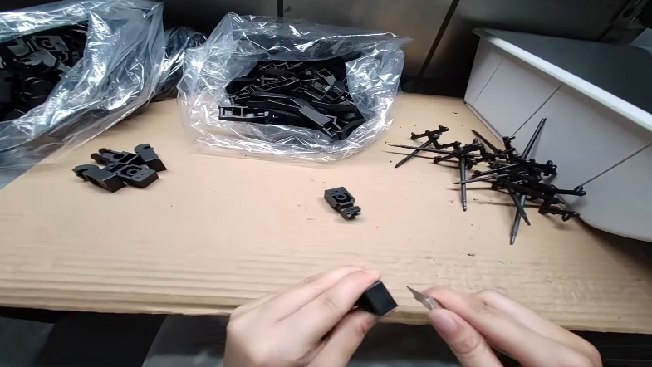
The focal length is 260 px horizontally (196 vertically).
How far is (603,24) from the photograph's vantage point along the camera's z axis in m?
0.429

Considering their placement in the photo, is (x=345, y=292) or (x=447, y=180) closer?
(x=345, y=292)

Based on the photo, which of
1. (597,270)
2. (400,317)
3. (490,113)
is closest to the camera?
(400,317)

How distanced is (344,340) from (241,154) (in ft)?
0.768

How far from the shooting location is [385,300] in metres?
0.135

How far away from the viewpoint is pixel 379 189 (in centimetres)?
26.2

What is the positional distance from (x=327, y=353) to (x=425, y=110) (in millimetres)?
414

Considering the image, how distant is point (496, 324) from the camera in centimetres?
12.2

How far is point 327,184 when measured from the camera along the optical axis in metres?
0.259

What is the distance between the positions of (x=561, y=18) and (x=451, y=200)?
0.456 m

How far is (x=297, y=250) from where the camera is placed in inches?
7.74

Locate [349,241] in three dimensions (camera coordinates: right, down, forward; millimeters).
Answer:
(19, 62, 208)

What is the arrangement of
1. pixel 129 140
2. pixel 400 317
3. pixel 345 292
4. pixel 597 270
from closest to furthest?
1. pixel 345 292
2. pixel 400 317
3. pixel 597 270
4. pixel 129 140

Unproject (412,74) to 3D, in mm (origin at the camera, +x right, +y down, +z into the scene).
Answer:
(166, -276, 521)

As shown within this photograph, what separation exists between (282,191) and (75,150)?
0.206 m

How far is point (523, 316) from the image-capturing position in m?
0.133

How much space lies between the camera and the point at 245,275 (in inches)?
6.98

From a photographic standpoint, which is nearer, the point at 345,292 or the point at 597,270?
the point at 345,292

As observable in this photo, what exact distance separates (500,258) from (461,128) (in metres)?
0.256

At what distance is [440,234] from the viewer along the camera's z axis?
0.224 metres

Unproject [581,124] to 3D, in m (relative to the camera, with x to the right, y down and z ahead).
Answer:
(0.244, -0.075, 0.258)

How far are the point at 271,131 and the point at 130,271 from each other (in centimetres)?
19.5

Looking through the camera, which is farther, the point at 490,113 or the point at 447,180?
the point at 490,113
